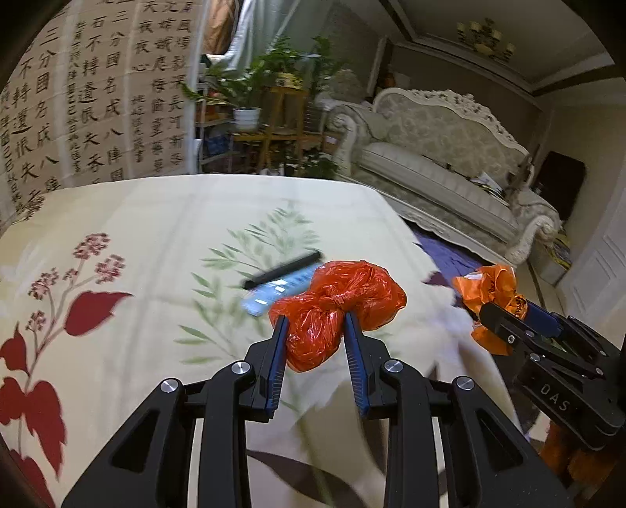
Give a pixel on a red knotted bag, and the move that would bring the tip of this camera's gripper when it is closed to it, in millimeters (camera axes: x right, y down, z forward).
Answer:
[336,308], offset (11, -11, -9)

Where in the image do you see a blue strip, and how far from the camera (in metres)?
(274,291), 0.217 metres

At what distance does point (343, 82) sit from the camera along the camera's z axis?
9.262 feet

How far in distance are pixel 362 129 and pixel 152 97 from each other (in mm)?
1324

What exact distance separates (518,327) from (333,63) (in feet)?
5.467

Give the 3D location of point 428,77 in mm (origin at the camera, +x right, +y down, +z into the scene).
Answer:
(2365, -3881, 3504)

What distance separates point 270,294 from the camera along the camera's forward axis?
21.3cm

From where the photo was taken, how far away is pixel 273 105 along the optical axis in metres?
1.069

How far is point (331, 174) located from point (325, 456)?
1635 mm

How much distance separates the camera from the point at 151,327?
15.9 cm

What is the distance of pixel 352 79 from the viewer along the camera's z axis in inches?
117.57

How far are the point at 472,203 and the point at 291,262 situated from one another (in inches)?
59.97

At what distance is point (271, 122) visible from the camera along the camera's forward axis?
43.99 inches

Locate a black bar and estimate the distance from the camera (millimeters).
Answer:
[283, 270], 237 millimeters

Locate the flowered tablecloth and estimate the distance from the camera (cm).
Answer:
[137, 218], 25.5 cm

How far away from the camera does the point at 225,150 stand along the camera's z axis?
4.553ft

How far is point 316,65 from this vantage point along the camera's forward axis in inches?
39.74

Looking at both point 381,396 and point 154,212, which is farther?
point 154,212

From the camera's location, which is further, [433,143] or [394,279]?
[433,143]

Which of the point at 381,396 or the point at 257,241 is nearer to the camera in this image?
the point at 381,396

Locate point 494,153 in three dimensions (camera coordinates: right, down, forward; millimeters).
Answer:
(1563, -955, 1503)
